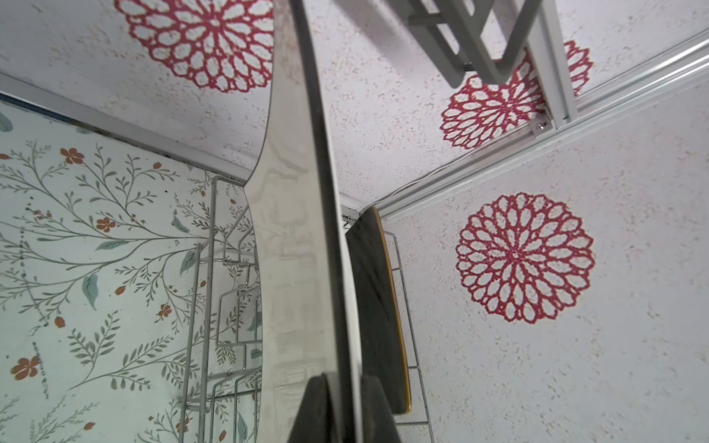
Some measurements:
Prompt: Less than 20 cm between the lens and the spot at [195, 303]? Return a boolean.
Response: false

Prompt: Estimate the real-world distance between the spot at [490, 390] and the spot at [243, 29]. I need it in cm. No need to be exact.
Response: 60 cm

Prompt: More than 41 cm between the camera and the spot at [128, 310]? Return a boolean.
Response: false

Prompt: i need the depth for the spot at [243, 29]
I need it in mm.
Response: 309 mm

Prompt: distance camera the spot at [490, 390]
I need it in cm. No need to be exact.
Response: 49 cm

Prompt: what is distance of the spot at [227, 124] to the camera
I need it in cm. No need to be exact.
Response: 42 cm

